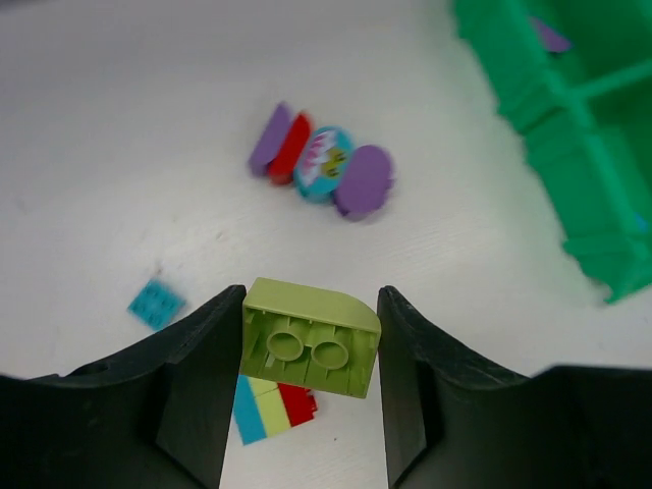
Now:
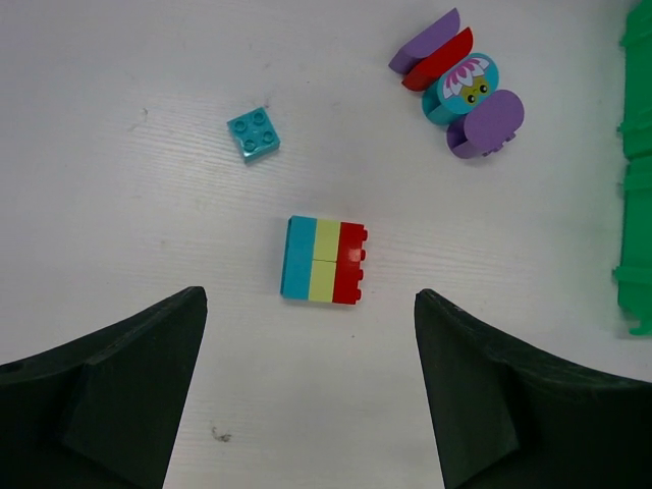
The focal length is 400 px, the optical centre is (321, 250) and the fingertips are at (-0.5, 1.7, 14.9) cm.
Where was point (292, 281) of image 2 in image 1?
[245, 429]
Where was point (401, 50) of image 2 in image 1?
[248, 165]
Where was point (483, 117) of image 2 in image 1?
[354, 181]
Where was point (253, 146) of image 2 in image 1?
[157, 319]
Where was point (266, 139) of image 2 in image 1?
[165, 307]
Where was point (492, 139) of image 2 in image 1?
[372, 196]
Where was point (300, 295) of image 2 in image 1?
[257, 438]
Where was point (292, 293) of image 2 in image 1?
[250, 439]
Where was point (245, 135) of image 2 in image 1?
[146, 313]
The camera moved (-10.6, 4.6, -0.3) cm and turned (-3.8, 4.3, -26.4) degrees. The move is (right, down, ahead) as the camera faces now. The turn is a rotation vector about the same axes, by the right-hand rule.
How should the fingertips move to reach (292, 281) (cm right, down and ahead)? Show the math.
In image 1: (245, 429)
Lens distortion: small
Corrected for the turn = (245, 429) rotated by (3.8, -4.3, 26.4) degrees = (150, 344)
Shift in x = 150 - 292 = -142 px
Pixels from centre = 150 - 321 = -171 px
Depth = (focal length * move right - pixels from centre * move ahead) / shift = (400 * (-10.6) - (-171) * (-0.3)) / (-142) = (-4240 - 51.3) / (-142) = -4291.3 / (-142) = 30.2 cm
Right of the camera = (x - centre x) * depth / focal length = (292 - 321) * 30.2 / 400 = -2.2 cm
Down from the camera = (y - centre y) * depth / focal length = (281 - 250) * 30.2 / 400 = 2.3 cm
Offset = (right, down, depth) - fingertips = (-2.2, 2.3, 30.2) - (-0.5, 1.7, 14.9) = (-1.7, 0.6, 15.3) cm
Would closing now pinch that exact spot? no
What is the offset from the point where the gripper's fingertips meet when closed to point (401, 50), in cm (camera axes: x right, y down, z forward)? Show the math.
In image 1: (248, 165)
Lens distortion: small
Corrected for the turn = (248, 165) rotated by (3.8, -4.3, 26.4) degrees = (269, 105)
Shift in x = 269 - 401 = -132 px
Pixels from centre = 269 - 321 = -52 px
Depth = (focal length * move right - pixels from centre * move ahead) / shift = (400 * (-10.6) - (-52) * (-0.3)) / (-132) = (-4240 - 15.6) / (-132) = -4255.6 / (-132) = 32.2 cm
Right of the camera ~ 6.5 cm
Down from the camera ~ -16.3 cm
Offset = (right, down, depth) - fingertips = (6.5, -16.3, 32.2) - (-0.5, 1.7, 14.9) = (7.0, -18.0, 17.3) cm
Would closing now pinch that exact spot? no
